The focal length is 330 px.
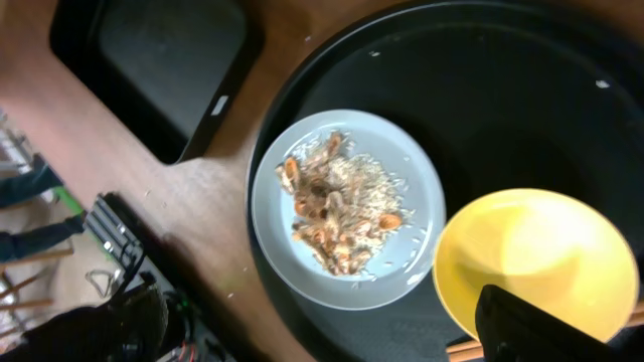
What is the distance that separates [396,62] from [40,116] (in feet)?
1.852

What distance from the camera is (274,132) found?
33.3cm

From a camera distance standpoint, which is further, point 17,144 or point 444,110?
point 17,144

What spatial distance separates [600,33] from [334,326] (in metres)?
0.331

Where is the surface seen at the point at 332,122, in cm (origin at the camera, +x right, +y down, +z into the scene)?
(1.3, -5.5, 30.7)

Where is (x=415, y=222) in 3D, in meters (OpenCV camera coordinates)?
(0.086, 0.038, 0.293)

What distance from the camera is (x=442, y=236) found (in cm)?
24.4

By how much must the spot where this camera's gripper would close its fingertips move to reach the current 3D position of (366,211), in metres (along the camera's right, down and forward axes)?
(0.044, -0.006, 0.207)

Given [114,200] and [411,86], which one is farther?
[114,200]

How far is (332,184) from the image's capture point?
31.1cm

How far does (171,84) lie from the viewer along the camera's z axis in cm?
39.8

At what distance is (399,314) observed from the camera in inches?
12.24

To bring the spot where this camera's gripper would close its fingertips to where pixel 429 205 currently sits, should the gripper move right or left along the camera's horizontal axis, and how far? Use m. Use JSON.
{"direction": "right", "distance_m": 0.096}

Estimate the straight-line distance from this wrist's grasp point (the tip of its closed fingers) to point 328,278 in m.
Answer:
0.248

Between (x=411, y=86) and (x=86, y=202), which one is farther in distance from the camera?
(x=86, y=202)

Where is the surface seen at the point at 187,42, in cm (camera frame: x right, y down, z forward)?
(-15.5, -16.2, 38.3)

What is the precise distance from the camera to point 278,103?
0.322m

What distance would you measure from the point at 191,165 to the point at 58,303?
2.354 meters

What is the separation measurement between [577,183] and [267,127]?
26.8 cm

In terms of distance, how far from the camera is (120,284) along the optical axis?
1.406 feet

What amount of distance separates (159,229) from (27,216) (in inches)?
88.95

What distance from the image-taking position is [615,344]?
9.65 inches

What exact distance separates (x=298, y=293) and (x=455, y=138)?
0.731 ft

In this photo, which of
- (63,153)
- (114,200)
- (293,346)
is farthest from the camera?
(63,153)

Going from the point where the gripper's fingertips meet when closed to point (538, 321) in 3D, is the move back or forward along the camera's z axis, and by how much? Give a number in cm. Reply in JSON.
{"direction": "back", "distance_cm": 2.5}

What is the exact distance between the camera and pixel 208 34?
370 mm

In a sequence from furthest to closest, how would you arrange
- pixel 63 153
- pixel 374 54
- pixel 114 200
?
1. pixel 63 153
2. pixel 114 200
3. pixel 374 54
